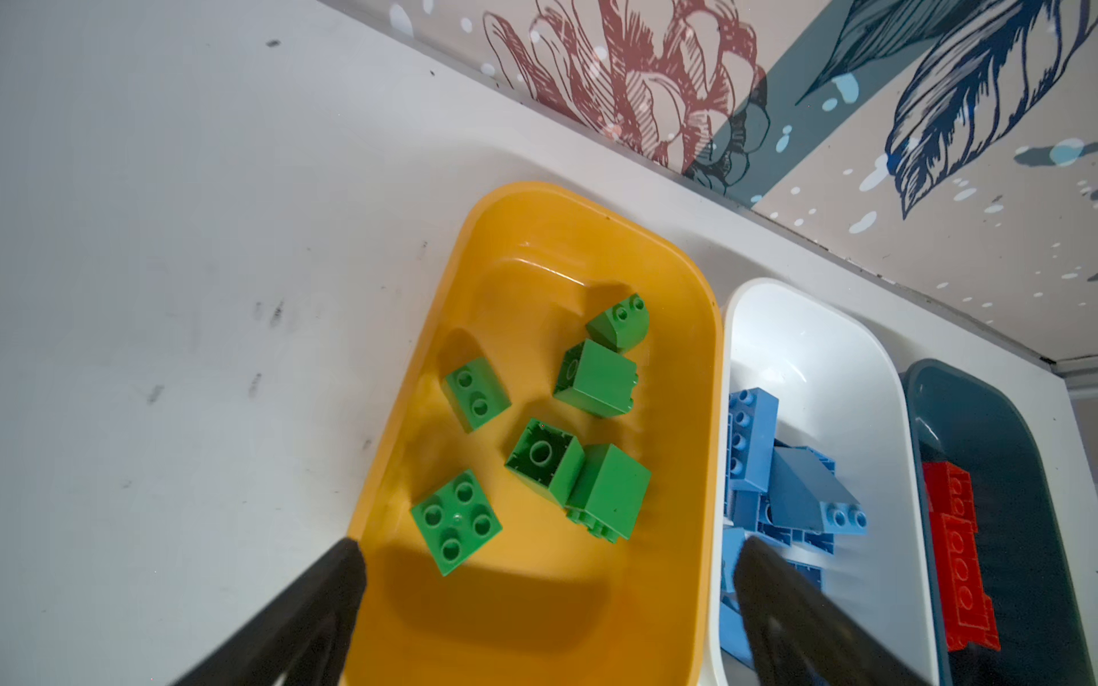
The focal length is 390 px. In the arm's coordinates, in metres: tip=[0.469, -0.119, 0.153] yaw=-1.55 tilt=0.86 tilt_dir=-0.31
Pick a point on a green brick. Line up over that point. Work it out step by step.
Green brick: at (455, 518)
Where the gripper would land: (468, 521)
Error right in the image ≈ -0.006 m
Error up in the image ≈ 0.001 m
Image right, in the arm's axes = (cos(yaw), sin(yaw)) = (cos(-1.55), sin(-1.55)) = (0.021, -1.000)
Image up, in the arm's axes = (-sin(yaw), cos(yaw)) = (1.000, 0.021)
Move = error right × image right + error up × image up = -0.006 × (0.021, -1.000) + 0.001 × (1.000, 0.021) = (0.001, 0.006) m
Target = tip + move = (0.469, -0.119) + (0.001, 0.006) = (0.470, -0.113) m
Distance to move = √(0.001² + 0.006²) = 0.006 m
Lined up before moving (within 0.02 m)? 0.006 < 0.02, so yes
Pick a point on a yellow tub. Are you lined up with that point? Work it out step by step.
Yellow tub: at (558, 608)
Where the gripper would land: (468, 521)
Error right in the image ≈ 0.061 m
Error up in the image ≈ -0.048 m
Image right, in the arm's axes = (cos(yaw), sin(yaw)) = (cos(-1.55), sin(-1.55)) = (0.021, -1.000)
Image up, in the arm's axes = (-sin(yaw), cos(yaw)) = (1.000, 0.021)
Move = error right × image right + error up × image up = 0.061 × (0.021, -1.000) + (-0.048) × (1.000, 0.021) = (-0.047, -0.062) m
Target = tip + move = (0.469, -0.119) + (-0.047, -0.062) = (0.422, -0.181) m
Distance to move = √((-0.047)² + (-0.062)²) = 0.078 m
Lined up (within 0.02 m)? 0.078 ≥ 0.02, so no
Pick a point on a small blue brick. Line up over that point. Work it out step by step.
Small blue brick: at (752, 406)
Where the gripper would land: (468, 521)
Error right in the image ≈ 0.196 m
Error up in the image ≈ 0.061 m
Image right, in the arm's axes = (cos(yaw), sin(yaw)) = (cos(-1.55), sin(-1.55)) = (0.021, -1.000)
Image up, in the arm's axes = (-sin(yaw), cos(yaw)) = (1.000, 0.021)
Move = error right × image right + error up × image up = 0.196 × (0.021, -1.000) + 0.061 × (1.000, 0.021) = (0.065, -0.195) m
Target = tip + move = (0.469, -0.119) + (0.065, -0.195) = (0.534, -0.314) m
Distance to move = √(0.065² + (-0.195)²) = 0.206 m
Lined up before moving (within 0.02 m)? 0.206 ≥ 0.02, so no
